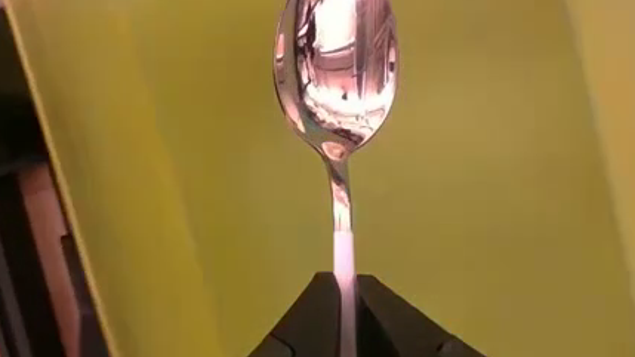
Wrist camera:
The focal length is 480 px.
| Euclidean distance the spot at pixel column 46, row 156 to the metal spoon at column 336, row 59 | 14.8 centimeters. |
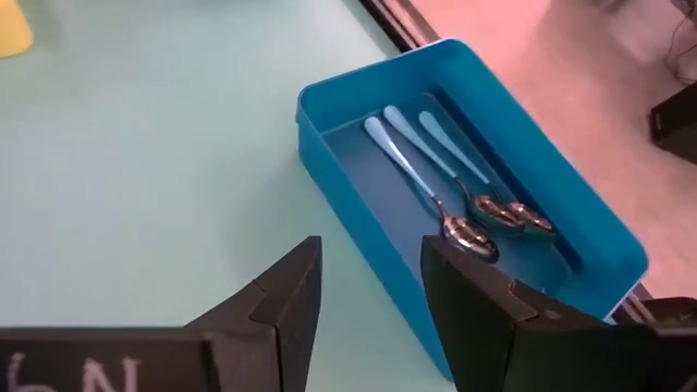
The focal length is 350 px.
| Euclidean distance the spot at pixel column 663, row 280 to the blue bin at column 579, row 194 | 168.3 centimeters. |
